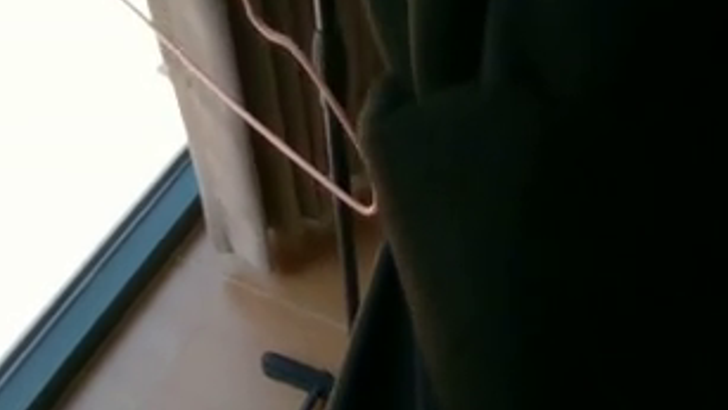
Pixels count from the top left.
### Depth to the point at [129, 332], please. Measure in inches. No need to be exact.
58 in

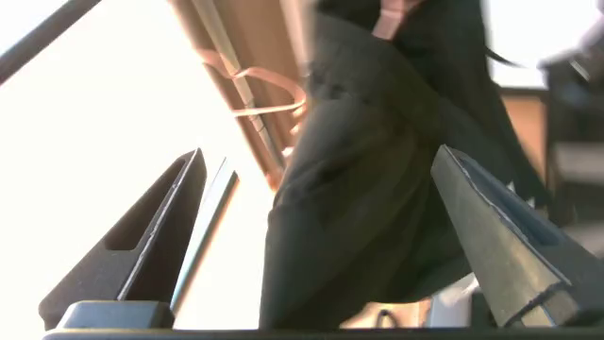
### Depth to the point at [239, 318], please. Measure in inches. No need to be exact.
49 in

